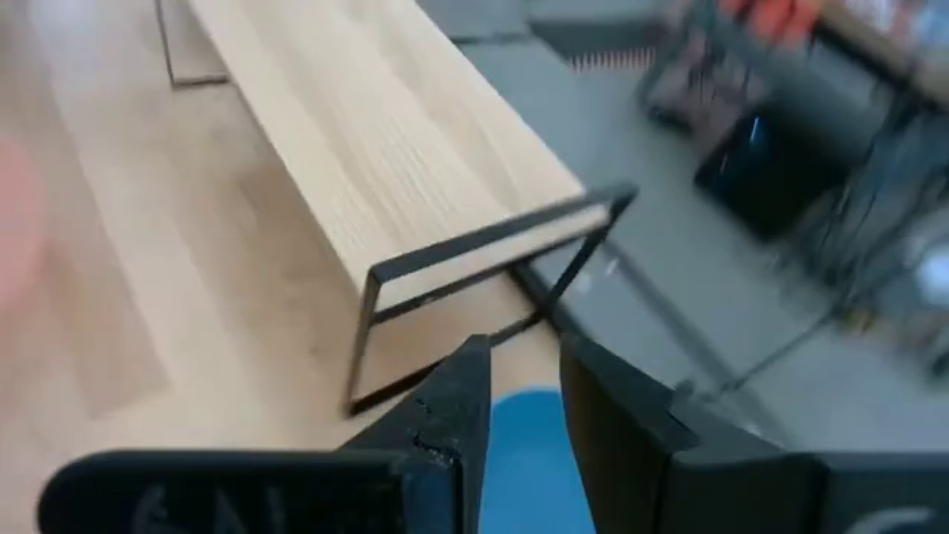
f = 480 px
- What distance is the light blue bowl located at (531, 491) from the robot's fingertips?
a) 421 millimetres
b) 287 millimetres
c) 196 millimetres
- b) 287 millimetres
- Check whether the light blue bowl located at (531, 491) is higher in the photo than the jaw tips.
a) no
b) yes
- a) no
